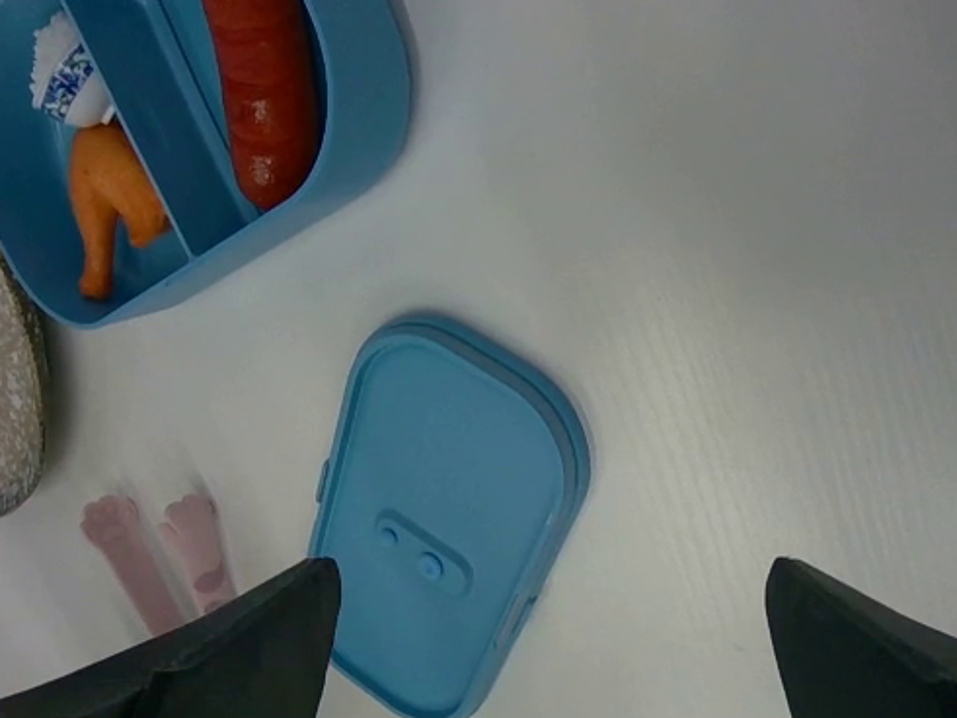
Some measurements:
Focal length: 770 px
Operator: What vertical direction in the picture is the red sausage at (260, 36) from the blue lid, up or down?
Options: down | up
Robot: up
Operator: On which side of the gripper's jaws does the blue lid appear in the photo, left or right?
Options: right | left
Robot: left
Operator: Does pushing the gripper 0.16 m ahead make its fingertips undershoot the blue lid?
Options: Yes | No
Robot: No
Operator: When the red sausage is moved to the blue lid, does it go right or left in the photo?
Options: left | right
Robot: right
